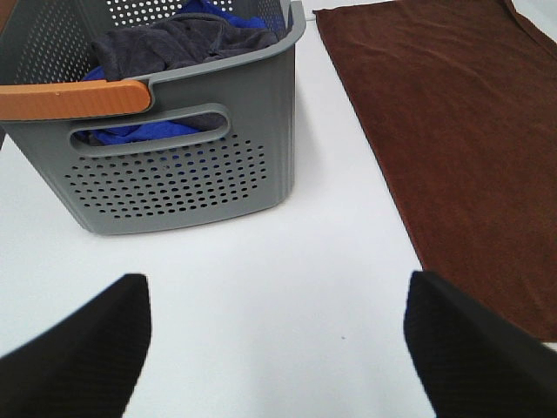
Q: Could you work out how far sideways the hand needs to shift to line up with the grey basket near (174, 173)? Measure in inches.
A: left: 3in
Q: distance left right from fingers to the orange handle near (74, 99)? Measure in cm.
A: left: 13cm
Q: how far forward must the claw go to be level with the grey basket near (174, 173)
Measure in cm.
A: around 25cm
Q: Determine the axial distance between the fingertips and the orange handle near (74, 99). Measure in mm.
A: around 195mm
